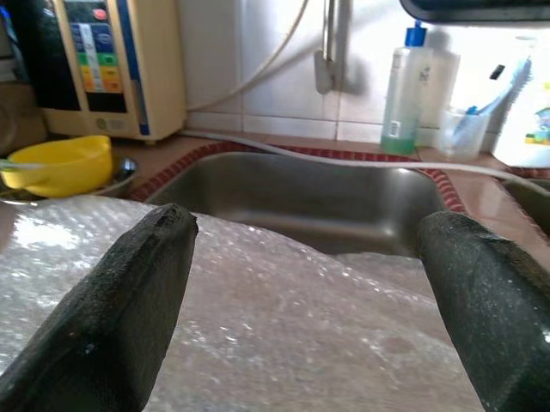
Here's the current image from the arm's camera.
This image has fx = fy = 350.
Prompt: Check whether the distance from the camera to point (x=513, y=135) exceeds 0.4 m. Write 1 for yes and 0 for no.
Response: 1

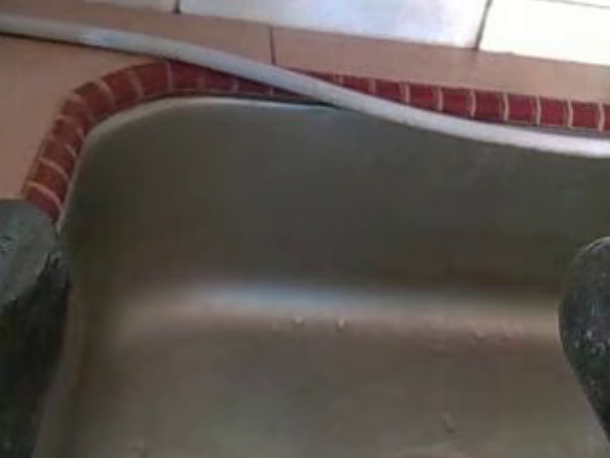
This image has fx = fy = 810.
Prompt: Check whether the distance from the camera to point (x=226, y=176) exceeds 0.2 m. Write 1 for yes and 0 for no.
Response: 1

